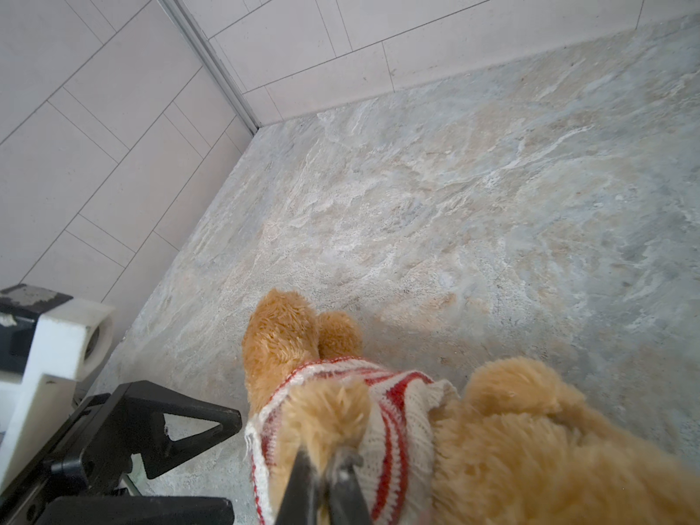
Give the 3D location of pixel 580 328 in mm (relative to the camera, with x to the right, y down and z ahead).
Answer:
(186, 52, 263)

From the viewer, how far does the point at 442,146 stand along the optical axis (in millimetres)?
452

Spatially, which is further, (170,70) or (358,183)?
(170,70)

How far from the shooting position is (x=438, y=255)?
0.353 metres

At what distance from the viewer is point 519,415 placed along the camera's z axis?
12.2cm

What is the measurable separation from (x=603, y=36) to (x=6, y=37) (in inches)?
34.34

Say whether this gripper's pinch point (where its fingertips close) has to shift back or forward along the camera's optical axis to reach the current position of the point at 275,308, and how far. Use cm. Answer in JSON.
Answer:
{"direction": "forward", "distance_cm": 14.2}

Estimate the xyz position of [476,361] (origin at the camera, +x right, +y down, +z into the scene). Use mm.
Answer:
(112, 85, 277)

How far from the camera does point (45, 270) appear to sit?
47.6 cm

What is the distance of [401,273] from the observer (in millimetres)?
360

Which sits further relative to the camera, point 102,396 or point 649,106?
point 649,106

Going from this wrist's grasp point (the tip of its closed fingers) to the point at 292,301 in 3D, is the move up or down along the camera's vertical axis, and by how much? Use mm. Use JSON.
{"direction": "up", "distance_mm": 25}

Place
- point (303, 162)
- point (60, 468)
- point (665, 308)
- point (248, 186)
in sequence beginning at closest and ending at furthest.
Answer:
point (60, 468) < point (665, 308) < point (303, 162) < point (248, 186)

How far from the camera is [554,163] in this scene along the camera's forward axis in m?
0.363

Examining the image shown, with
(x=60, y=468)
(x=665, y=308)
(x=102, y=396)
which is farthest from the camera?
(x=665, y=308)

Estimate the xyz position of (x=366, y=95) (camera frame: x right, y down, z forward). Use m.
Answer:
(0.028, -0.324, 0.648)

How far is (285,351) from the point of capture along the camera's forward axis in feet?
0.636

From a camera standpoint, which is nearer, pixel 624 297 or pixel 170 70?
pixel 624 297

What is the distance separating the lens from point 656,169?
0.316 m

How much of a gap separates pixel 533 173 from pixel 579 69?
0.550ft

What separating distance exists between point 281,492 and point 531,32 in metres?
0.618

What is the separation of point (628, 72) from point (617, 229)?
21.4cm

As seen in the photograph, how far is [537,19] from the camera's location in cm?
47.5

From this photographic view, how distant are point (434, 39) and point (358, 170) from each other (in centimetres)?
24.1

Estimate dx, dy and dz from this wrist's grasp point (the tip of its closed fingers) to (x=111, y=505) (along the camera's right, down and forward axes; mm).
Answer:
(-93, 43, 22)

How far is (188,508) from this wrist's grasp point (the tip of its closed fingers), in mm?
90

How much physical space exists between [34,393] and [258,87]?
76.1cm
